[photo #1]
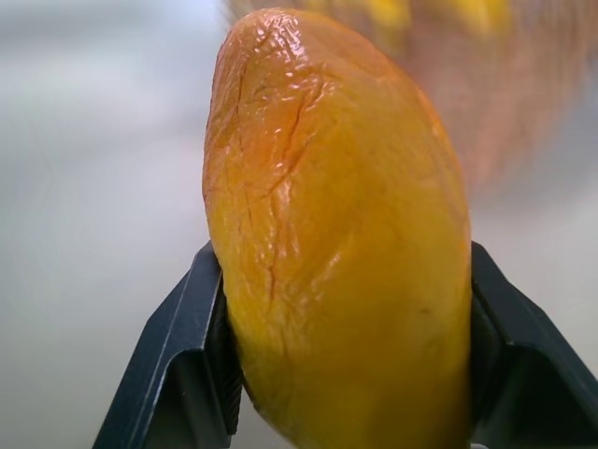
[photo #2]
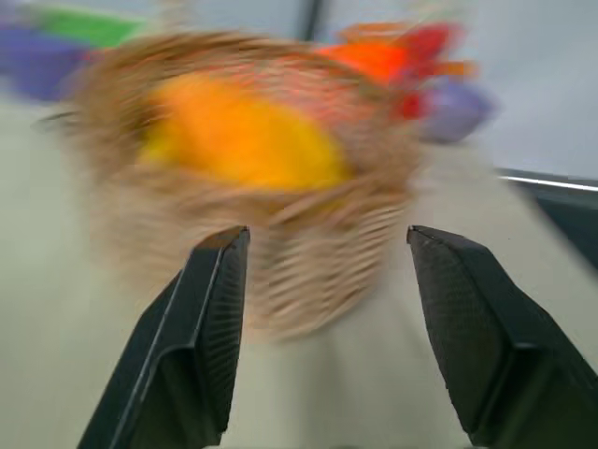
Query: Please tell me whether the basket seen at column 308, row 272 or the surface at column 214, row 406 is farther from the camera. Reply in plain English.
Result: My answer is the basket seen at column 308, row 272.
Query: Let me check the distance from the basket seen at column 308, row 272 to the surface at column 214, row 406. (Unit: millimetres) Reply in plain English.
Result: Approximately 109 millimeters.
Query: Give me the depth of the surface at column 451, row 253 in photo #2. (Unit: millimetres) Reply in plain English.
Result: It's 77 millimeters away.
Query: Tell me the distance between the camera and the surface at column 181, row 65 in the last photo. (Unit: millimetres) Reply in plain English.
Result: I'd estimate 252 millimeters.
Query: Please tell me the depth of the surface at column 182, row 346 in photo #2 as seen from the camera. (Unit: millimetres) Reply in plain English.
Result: Roughly 58 millimeters from the viewpoint.
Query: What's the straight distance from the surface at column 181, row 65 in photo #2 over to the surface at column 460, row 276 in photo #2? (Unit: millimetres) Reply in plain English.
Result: I get 242 millimeters.
